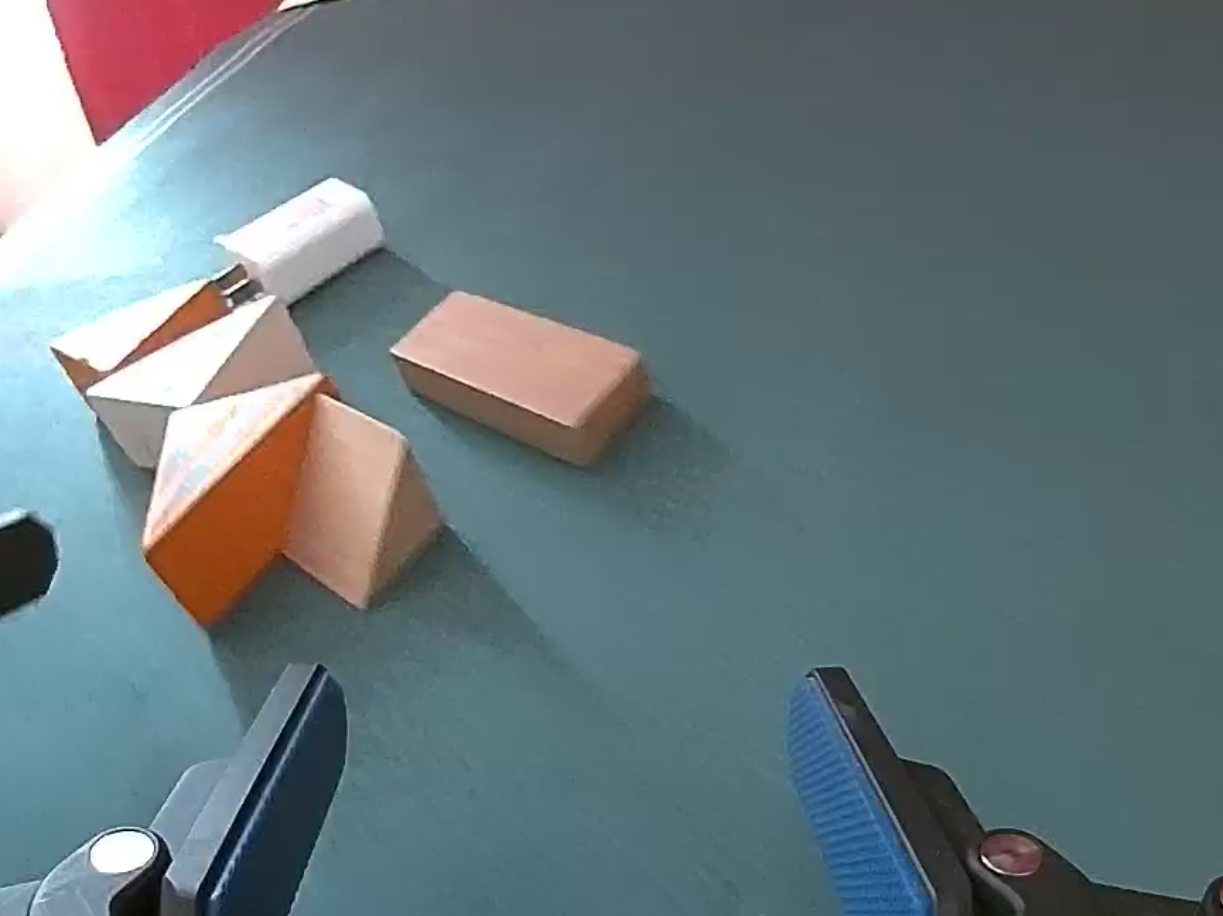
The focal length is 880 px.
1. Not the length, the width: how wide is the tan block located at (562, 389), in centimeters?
2.9 cm
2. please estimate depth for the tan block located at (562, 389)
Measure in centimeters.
19.1 cm
